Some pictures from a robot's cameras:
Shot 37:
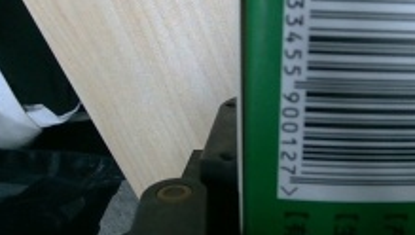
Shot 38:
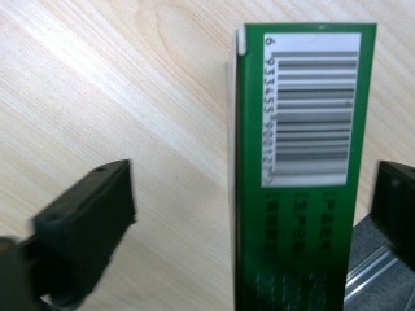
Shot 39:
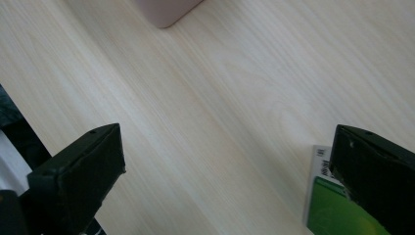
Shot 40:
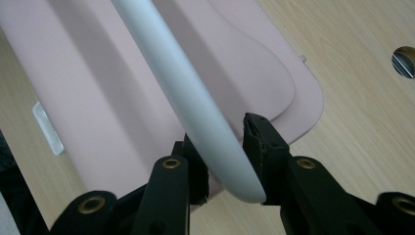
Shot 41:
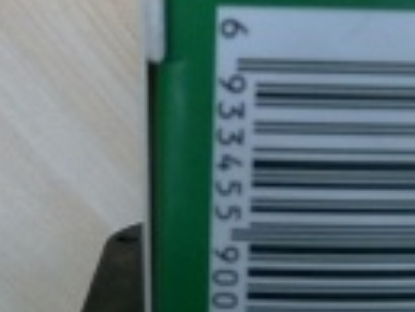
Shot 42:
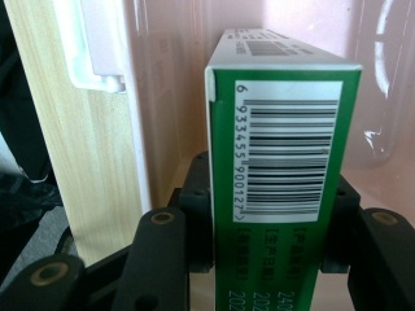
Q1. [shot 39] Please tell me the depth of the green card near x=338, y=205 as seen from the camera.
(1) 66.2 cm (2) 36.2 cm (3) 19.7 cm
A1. (3)

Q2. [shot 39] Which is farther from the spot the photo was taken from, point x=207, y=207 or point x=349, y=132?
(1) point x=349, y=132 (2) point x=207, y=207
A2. (2)

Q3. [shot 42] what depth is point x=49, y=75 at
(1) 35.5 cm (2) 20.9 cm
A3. (2)

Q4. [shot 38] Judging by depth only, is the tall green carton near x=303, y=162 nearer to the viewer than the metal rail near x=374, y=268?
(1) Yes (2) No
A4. (1)

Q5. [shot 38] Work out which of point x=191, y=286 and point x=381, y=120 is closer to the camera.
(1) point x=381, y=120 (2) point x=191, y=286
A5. (1)

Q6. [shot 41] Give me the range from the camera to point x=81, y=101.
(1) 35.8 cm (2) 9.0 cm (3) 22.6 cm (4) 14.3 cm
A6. (3)

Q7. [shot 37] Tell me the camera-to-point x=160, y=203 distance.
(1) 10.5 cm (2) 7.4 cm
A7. (2)

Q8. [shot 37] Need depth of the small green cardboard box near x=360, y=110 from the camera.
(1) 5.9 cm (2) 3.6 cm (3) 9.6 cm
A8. (1)

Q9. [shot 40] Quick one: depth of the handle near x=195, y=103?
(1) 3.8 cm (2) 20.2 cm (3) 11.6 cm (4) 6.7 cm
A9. (4)

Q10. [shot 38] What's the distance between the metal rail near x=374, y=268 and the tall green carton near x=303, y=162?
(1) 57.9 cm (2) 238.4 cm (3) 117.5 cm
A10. (3)

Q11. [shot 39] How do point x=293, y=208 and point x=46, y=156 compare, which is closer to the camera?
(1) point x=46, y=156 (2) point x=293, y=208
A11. (2)

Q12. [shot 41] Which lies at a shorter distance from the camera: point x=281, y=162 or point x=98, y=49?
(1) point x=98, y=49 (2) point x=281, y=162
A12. (2)

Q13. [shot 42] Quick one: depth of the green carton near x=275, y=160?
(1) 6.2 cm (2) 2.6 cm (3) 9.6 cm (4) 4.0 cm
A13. (1)

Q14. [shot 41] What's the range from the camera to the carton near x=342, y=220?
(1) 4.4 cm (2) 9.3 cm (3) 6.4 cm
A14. (3)

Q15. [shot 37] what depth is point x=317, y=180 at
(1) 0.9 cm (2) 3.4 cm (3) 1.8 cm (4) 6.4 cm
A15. (4)

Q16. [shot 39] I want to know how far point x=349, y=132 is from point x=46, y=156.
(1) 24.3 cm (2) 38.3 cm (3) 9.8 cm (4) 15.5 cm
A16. (2)

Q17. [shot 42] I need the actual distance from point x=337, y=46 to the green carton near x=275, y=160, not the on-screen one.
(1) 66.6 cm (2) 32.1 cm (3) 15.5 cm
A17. (3)

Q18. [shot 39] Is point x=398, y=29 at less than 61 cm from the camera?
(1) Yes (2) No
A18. (1)

